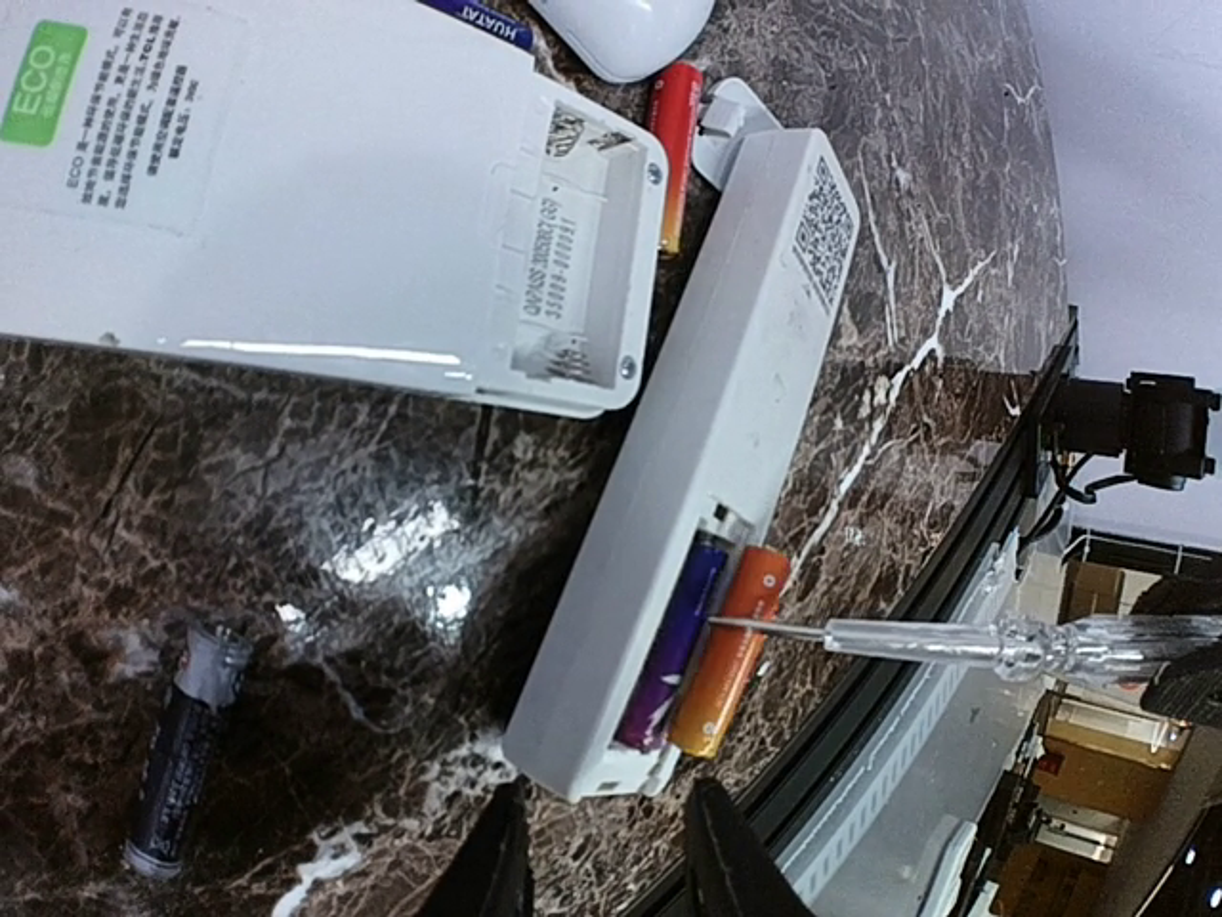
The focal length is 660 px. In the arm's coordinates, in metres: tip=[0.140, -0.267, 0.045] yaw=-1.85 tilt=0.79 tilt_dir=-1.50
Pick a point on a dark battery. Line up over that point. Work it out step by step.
Dark battery: pixel (201, 696)
Spot straight below the gripper: (533, 758)
Offset right in the image ≈ -0.050 m
Offset up in the image ≈ 0.026 m
Image right, in the arm's axes = (cos(yaw), sin(yaw)) = (cos(-1.85), sin(-1.85)) = (-0.276, -0.961)
Image up, in the arm's axes = (-sin(yaw), cos(yaw)) = (0.961, -0.276)
Move = offset right × image right + offset up × image up = -0.050 × (-0.276, -0.961) + 0.026 × (0.961, -0.276) = (0.039, 0.041) m
New position = tip + move = (0.140, -0.267) + (0.039, 0.041) = (0.179, -0.226) m
Length of the move = √(0.039² + 0.041²) = 0.057 m
Already lined up (within 0.02 m)? 0.057 ≥ 0.02, so no
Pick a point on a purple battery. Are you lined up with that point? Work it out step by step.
Purple battery: pixel (642, 726)
Spot straight below the gripper: (533, 758)
Offset right in the image ≈ 0.019 m
Offset up in the image ≈ 0.001 m
Image right, in the arm's axes = (cos(yaw), sin(yaw)) = (cos(-1.85), sin(-1.85)) = (-0.276, -0.961)
Image up, in the arm's axes = (-sin(yaw), cos(yaw)) = (0.961, -0.276)
Move = offset right × image right + offset up × image up = 0.019 × (-0.276, -0.961) + 0.001 × (0.961, -0.276) = (-0.004, -0.019) m
New position = tip + move = (0.140, -0.267) + (-0.004, -0.019) = (0.136, -0.286) m
Length of the move = √((-0.004)² + (-0.019)²) = 0.019 m
Lined up (within 0.02 m)? 0.019 < 0.02, so yes
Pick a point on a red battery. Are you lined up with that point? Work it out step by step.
Red battery: pixel (680, 85)
Spot straight below the gripper: (533, 758)
Offset right in the image ≈ 0.046 m
Offset up in the image ≈ 0.125 m
Image right, in the arm's axes = (cos(yaw), sin(yaw)) = (cos(-1.85), sin(-1.85)) = (-0.276, -0.961)
Image up, in the arm's axes = (-sin(yaw), cos(yaw)) = (0.961, -0.276)
Move = offset right × image right + offset up × image up = 0.046 × (-0.276, -0.961) + 0.125 × (0.961, -0.276) = (0.107, -0.079) m
New position = tip + move = (0.140, -0.267) + (0.107, -0.079) = (0.247, -0.346) m
Length of the move = √(0.107² + (-0.079)²) = 0.133 m
Lined up (within 0.02 m)? 0.133 ≥ 0.02, so no
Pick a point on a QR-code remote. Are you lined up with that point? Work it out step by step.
QR-code remote: pixel (825, 230)
Spot straight below the gripper: (533, 758)
Offset right in the image ≈ 0.079 m
Offset up in the image ≈ 0.095 m
Image right, in the arm's axes = (cos(yaw), sin(yaw)) = (cos(-1.85), sin(-1.85)) = (-0.276, -0.961)
Image up, in the arm's axes = (-sin(yaw), cos(yaw)) = (0.961, -0.276)
Move = offset right × image right + offset up × image up = 0.079 × (-0.276, -0.961) + 0.095 × (0.961, -0.276) = (0.069, -0.102) m
New position = tip + move = (0.140, -0.267) + (0.069, -0.102) = (0.209, -0.369) m
Length of the move = √(0.069² + (-0.102)²) = 0.123 m
Lined up (within 0.02 m)? 0.123 ≥ 0.02, so no
